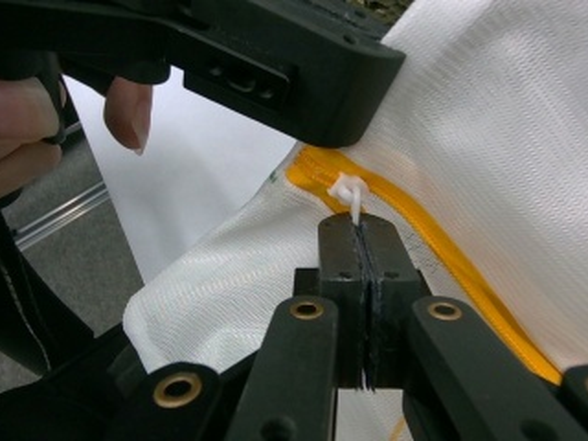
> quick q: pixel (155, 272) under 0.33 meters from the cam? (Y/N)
Y
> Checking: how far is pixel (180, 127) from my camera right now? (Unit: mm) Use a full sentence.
Seen from the camera, pixel (180, 127) lies at a depth of 218 millimeters.
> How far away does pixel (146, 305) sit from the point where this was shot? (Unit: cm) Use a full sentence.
The camera is separated from pixel (146, 305) by 15.3 centimeters.
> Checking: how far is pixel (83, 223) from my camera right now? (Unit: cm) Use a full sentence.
The distance from the camera to pixel (83, 223) is 118.8 centimeters.
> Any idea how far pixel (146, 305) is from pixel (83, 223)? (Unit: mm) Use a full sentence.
The 3D distance between pixel (146, 305) and pixel (83, 223) comes to 1171 millimeters.
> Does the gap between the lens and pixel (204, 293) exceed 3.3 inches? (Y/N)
Y
